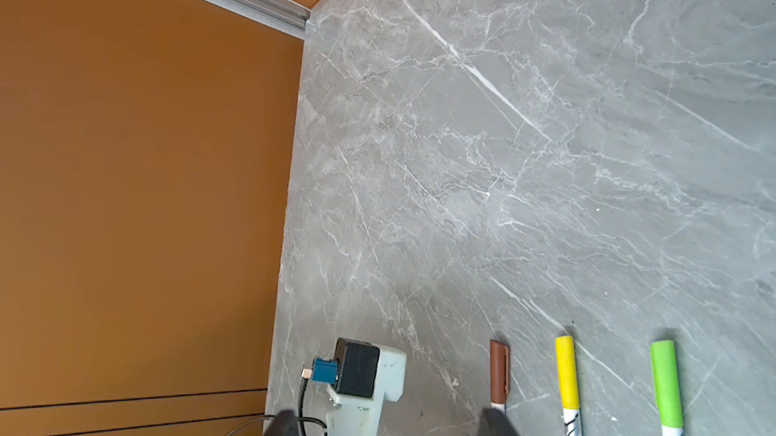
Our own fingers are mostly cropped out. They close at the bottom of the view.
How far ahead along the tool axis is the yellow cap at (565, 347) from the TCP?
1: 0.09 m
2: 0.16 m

2: 0.16 m

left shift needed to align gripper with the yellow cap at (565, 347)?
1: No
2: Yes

1: No

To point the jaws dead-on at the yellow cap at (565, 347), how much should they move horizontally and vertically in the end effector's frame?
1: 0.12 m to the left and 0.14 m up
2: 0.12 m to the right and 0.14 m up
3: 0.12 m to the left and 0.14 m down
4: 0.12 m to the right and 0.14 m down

4: 0.12 m to the right and 0.14 m down

